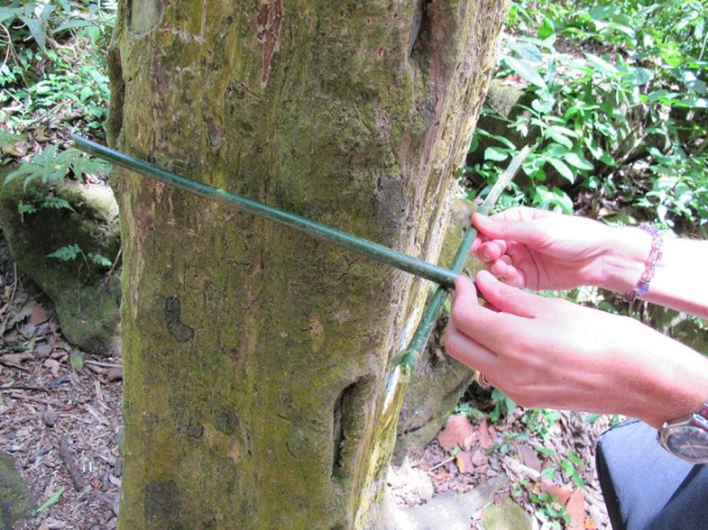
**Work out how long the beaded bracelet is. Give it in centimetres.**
My estimate is 7.9 cm.

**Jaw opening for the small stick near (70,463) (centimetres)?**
Probably around 1.2 cm.

